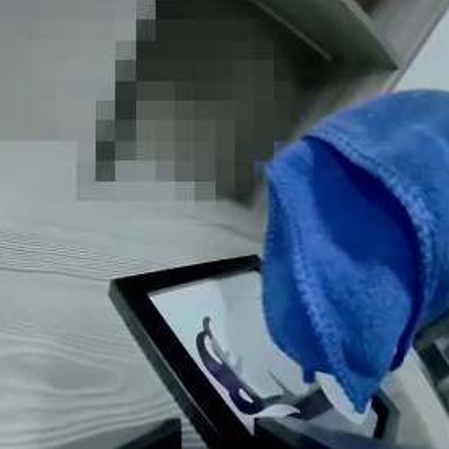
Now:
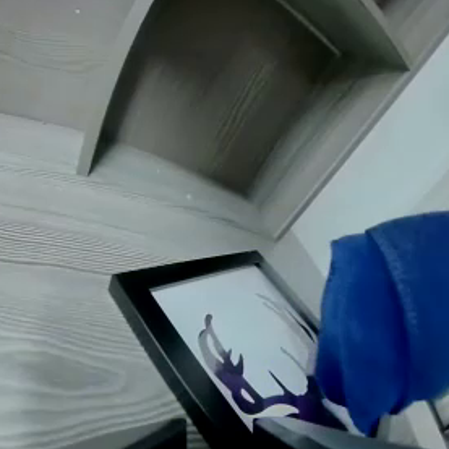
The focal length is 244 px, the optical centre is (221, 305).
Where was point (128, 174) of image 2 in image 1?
[130, 185]
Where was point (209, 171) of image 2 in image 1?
[209, 179]
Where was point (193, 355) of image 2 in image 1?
[191, 357]
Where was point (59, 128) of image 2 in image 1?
[61, 143]
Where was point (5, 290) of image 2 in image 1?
[11, 297]
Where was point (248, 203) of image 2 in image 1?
[248, 210]
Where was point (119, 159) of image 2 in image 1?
[120, 172]
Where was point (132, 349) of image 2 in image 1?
[131, 351]
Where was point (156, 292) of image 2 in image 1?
[154, 296]
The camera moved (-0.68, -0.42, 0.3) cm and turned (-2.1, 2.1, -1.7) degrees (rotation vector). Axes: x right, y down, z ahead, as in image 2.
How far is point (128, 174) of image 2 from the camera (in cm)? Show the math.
Same point in image 1: (130, 185)
Lens distortion: too large to triangulate
Estimated depth ~ 24.5 cm
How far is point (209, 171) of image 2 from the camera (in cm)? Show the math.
Same point in image 1: (209, 179)
Lens distortion: too large to triangulate
Estimated depth ~ 35.6 cm
